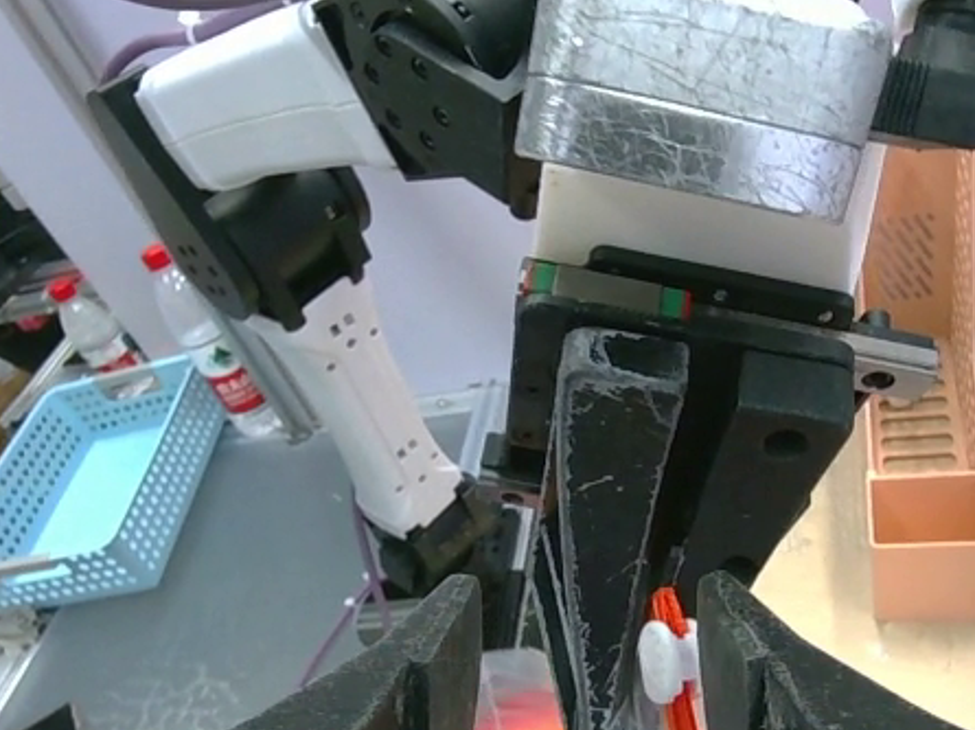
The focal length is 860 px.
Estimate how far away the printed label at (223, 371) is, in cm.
91.4
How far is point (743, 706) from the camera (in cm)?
9.6
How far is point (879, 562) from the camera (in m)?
0.581
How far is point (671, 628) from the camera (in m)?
0.173
